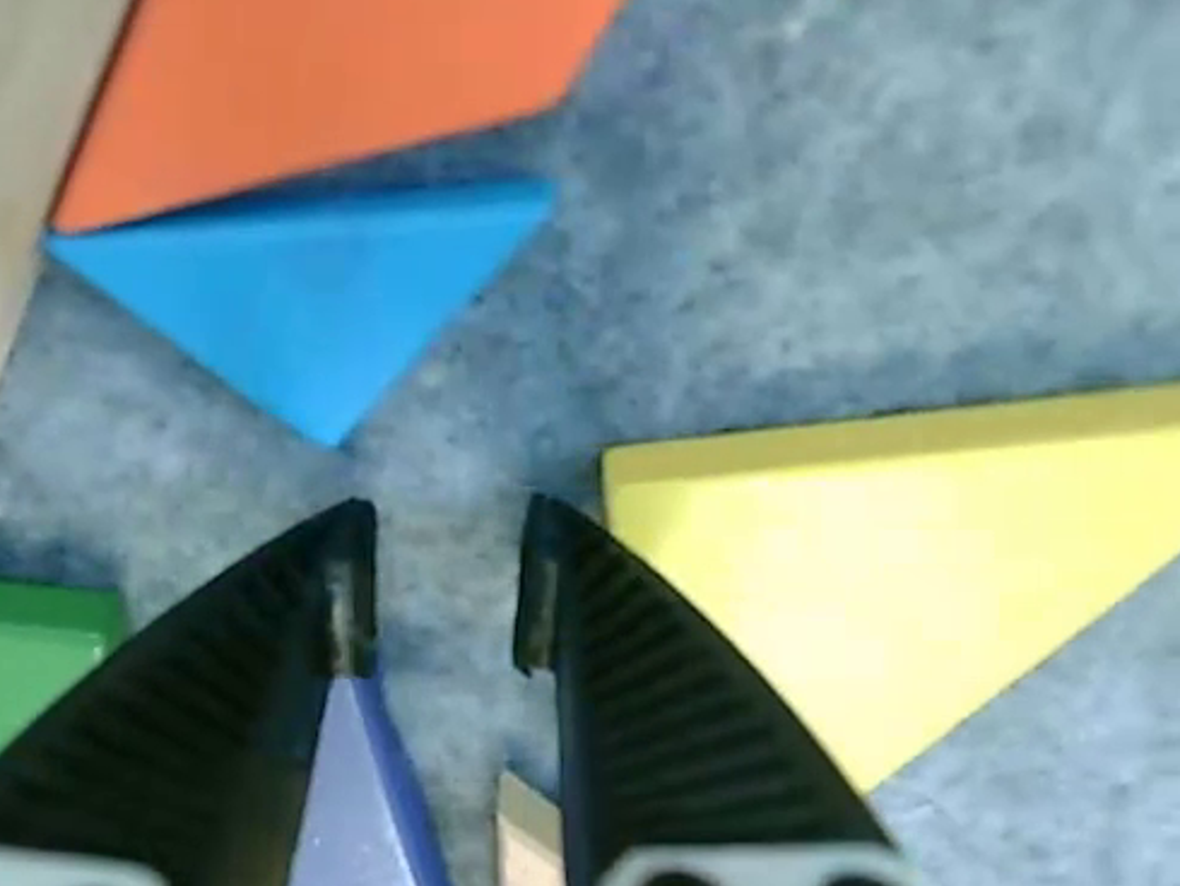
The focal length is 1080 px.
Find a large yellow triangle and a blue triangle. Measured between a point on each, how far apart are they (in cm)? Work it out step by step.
Large yellow triangle: pixel (894, 562), depth ≈ 11.3 cm
Blue triangle: pixel (307, 302), depth ≈ 10.2 cm
Offset in the image plane ≈ 6.5 cm
Depth offset = 11.3 − 10.2 = 1.1 cm
Straight-line distance = √(offset in the image plane² + depth offset²) = √(6.5² + 1.1²) = 6.6 cm
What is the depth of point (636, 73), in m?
0.099
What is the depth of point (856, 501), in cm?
11.0
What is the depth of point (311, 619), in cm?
10.3
